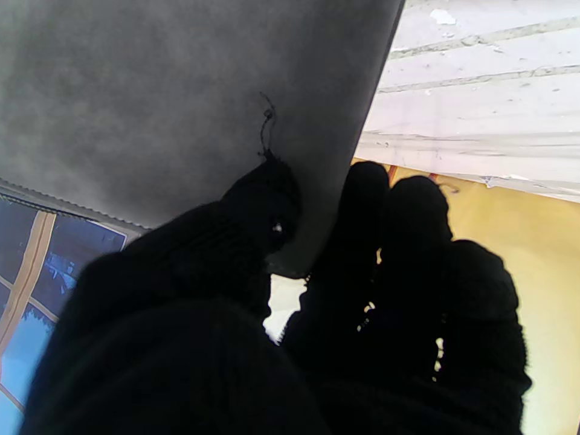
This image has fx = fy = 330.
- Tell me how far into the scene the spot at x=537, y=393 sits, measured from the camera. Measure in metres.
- 0.404 m.
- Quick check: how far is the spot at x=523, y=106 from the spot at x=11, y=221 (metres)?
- 1.061 m.
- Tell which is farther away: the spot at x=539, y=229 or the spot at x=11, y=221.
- The spot at x=11, y=221.
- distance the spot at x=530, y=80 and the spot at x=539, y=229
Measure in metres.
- 0.312 m.
